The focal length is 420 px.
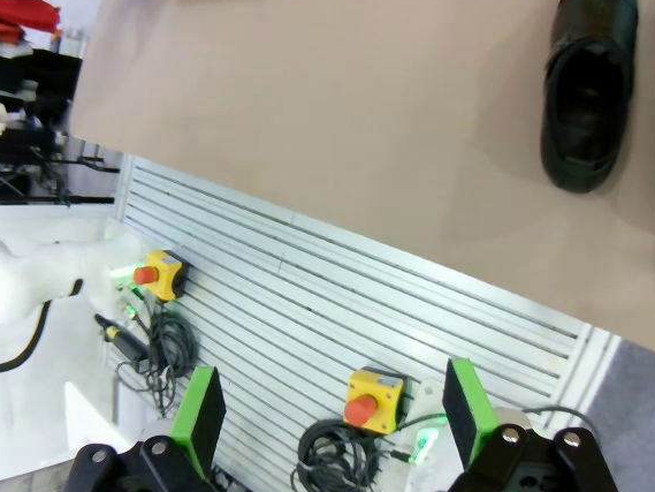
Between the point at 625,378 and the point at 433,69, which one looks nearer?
the point at 433,69

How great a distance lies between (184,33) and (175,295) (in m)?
0.505

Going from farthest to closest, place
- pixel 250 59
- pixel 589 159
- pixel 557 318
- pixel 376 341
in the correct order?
1. pixel 376 341
2. pixel 250 59
3. pixel 557 318
4. pixel 589 159

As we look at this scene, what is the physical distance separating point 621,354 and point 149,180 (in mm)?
1423

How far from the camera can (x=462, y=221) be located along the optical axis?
0.423 meters

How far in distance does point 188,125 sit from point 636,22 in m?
0.613

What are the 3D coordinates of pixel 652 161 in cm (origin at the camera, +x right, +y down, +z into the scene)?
(32.0, -8.4, 31.9)

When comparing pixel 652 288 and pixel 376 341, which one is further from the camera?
pixel 376 341

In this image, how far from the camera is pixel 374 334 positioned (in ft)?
2.057

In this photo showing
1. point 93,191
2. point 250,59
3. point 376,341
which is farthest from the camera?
point 93,191

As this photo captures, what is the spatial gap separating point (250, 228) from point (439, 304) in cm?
35.6

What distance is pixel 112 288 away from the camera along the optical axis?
821mm

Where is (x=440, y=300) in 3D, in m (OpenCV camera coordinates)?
(0.159, 0.076, 0.572)

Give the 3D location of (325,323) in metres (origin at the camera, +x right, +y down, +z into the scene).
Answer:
(-0.004, 0.125, 0.670)

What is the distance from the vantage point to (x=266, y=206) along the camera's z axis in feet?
2.345

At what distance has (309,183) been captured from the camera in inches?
20.11

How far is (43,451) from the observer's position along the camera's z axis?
168.0cm

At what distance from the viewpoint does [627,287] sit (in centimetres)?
34.0

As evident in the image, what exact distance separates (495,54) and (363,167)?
19.8 centimetres

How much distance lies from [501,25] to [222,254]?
60.6cm

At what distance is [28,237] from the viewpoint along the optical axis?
94.7cm

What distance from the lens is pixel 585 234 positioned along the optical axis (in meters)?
0.360

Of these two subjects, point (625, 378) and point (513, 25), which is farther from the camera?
point (625, 378)
